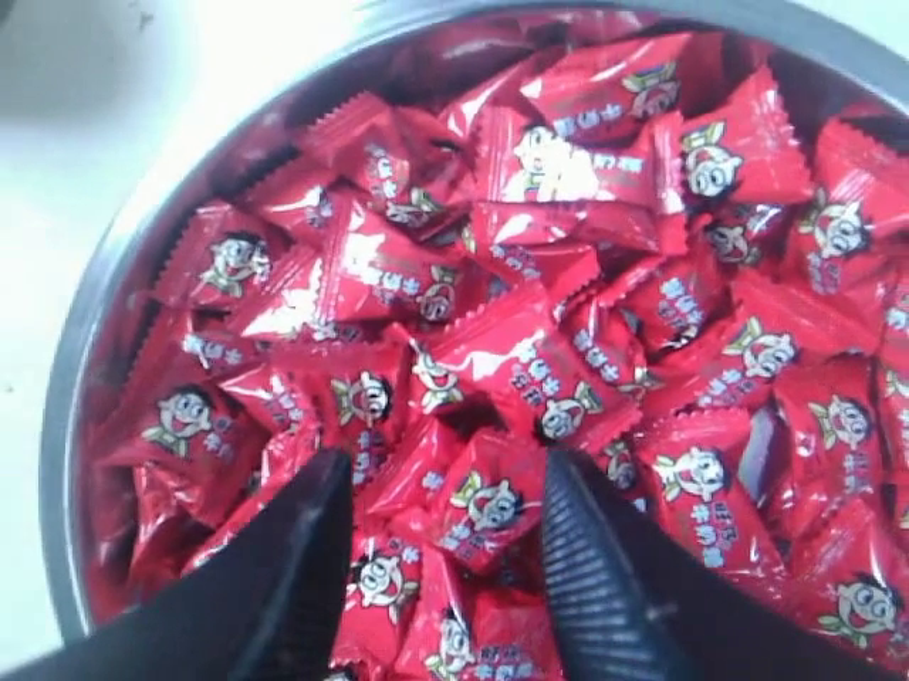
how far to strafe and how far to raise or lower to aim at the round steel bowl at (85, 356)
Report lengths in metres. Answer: 0.082 m to the left; 0.006 m up
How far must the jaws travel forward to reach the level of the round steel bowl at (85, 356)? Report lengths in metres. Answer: roughly 0.045 m
